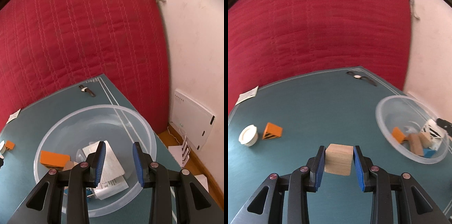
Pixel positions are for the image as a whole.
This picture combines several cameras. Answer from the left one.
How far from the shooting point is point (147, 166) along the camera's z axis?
0.069m

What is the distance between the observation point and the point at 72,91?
507 millimetres

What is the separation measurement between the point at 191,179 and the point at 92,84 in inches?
20.21

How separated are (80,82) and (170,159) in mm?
584

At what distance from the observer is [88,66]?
575 millimetres

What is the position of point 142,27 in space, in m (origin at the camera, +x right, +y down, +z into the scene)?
(0.181, -0.543, 0.502)

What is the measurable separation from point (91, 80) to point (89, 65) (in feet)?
0.331

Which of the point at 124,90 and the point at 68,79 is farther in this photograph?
the point at 124,90

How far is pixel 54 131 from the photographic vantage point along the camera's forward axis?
0.722ft

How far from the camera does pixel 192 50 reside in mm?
418

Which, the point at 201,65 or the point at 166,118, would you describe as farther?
the point at 166,118

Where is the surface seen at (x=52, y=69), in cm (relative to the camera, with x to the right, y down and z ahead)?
(-35.7, -25.5, 52.8)

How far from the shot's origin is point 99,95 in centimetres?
38.8

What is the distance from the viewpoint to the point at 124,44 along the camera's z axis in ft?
1.800

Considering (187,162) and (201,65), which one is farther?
(187,162)

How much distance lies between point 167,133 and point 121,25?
1.061 meters

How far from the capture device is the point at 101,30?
477 mm
